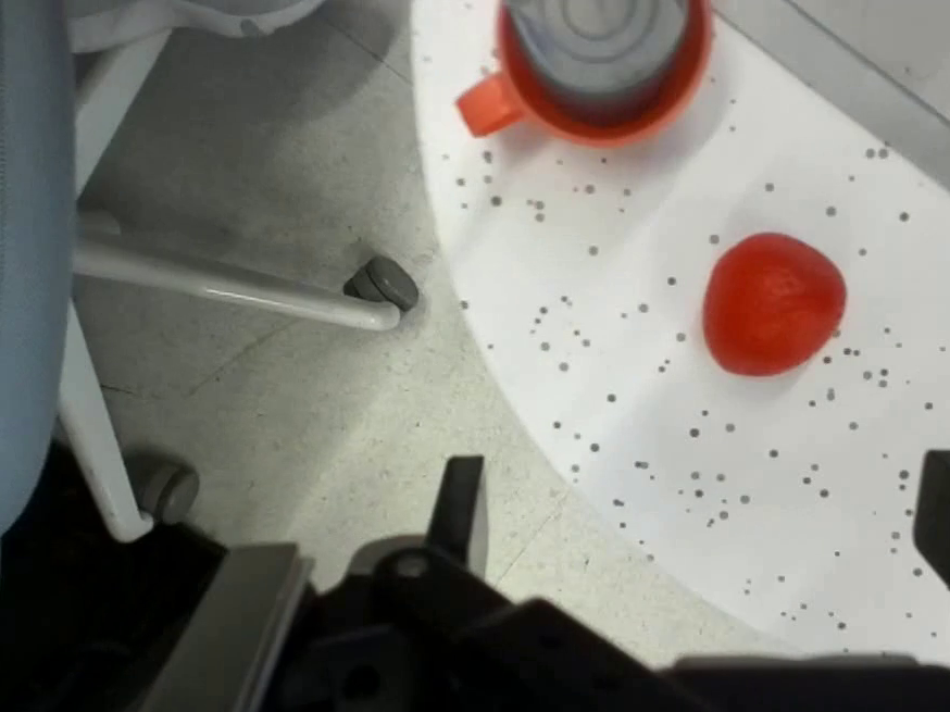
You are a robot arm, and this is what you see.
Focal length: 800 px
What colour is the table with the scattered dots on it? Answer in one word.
White
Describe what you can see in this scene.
The camera looks down on a curved, speckled tabletop holding a rounded object and a mug with a metallic, can-like item inside it. To the left, the legs of a chair stand on a pale floor. Dark parts of a gripper show along the bottom and right edges.
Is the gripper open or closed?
The gripper is open, with its two black fingers spread wide apart.
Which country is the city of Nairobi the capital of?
Nairobi is the capital of Kenya.
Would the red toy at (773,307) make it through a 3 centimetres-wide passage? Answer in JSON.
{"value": false}
